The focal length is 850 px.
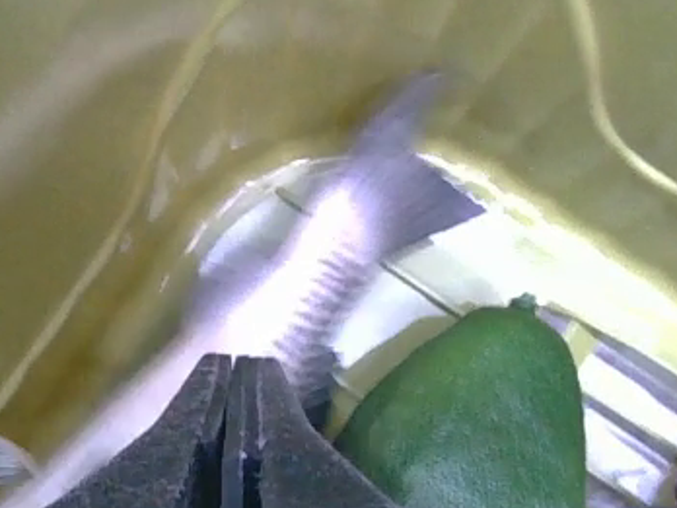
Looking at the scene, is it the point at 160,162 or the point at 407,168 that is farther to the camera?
the point at 407,168

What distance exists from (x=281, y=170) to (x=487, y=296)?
6.4 cm

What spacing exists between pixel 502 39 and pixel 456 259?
0.228ft

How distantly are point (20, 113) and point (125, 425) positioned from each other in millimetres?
77

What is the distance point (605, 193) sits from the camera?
8.05 inches

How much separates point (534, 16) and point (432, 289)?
0.083m

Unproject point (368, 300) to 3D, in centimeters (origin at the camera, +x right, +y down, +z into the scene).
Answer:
(0.7, 1.2, 21.8)

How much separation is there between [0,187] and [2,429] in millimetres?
80

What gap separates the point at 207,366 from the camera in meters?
0.133

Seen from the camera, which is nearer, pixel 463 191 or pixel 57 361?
pixel 57 361

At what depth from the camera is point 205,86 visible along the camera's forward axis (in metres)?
0.150

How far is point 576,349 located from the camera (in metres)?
0.221

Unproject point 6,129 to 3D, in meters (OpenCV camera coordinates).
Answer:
(-0.041, -0.015, 0.102)

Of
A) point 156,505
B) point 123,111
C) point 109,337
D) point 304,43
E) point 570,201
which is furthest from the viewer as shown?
point 570,201

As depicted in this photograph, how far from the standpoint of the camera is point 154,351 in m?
0.194

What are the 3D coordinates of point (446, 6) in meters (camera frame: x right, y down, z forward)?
(0.020, -0.046, 0.160)

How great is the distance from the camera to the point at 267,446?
0.098 metres

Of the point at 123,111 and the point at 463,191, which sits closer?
the point at 123,111

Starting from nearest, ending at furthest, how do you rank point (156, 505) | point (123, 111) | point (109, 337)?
point (156, 505) < point (123, 111) < point (109, 337)

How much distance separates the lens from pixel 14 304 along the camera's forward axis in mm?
139

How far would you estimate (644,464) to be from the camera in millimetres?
215

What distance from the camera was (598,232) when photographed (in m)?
0.221

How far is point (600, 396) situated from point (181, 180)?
11.9 cm
